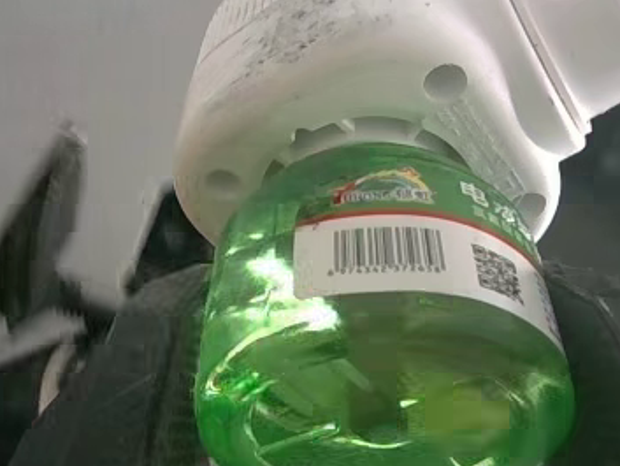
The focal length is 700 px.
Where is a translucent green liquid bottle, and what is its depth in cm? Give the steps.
Location: (385, 363)
Edges: (204, 332), (553, 321)
Apparent size = √((553 − 204)² + (332 − 321)²) = 349 px
Actual size ≈ 3.7 cm
Depth = focal length × actual size ÷ apparent size = 700 × 3.7 ÷ 349 = 7.4 cm
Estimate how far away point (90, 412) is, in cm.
6.8
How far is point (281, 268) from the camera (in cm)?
7.4
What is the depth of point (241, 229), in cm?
8.4
